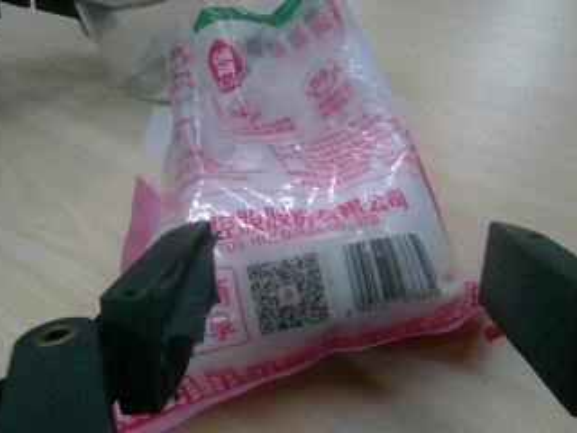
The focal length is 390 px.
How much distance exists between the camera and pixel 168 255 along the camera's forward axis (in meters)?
0.080

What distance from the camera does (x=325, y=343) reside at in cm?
12.2

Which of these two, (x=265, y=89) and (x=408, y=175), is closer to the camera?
(x=408, y=175)

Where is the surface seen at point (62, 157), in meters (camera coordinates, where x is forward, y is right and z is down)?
(0.252, -0.141, -0.037)

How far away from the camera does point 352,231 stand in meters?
0.122

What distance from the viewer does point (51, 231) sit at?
0.210m

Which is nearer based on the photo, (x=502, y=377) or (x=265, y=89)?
(x=502, y=377)

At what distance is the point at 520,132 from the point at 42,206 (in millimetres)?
276

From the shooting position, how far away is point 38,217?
0.719ft

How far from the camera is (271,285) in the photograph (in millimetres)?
118

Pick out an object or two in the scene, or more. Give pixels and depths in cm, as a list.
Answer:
- sugar bag (291, 181): 14.2 cm

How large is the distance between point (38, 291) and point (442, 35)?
324 mm

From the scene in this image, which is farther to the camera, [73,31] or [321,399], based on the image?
[73,31]

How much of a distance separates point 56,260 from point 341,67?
0.166 meters

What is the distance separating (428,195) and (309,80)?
3.32 inches

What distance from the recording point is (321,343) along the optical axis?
0.400ft

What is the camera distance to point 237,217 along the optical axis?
0.113 metres

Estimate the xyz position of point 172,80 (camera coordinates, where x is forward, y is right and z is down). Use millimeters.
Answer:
(195, -57, -67)
